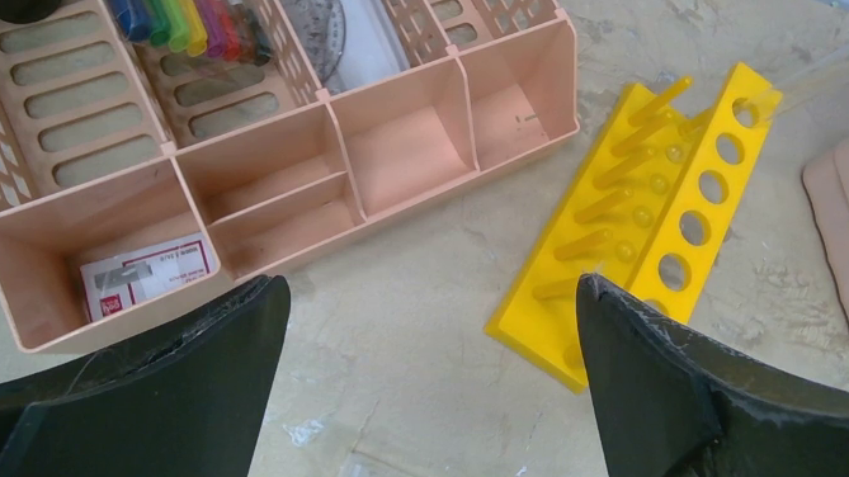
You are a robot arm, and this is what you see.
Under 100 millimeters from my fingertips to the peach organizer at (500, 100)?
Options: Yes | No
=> No
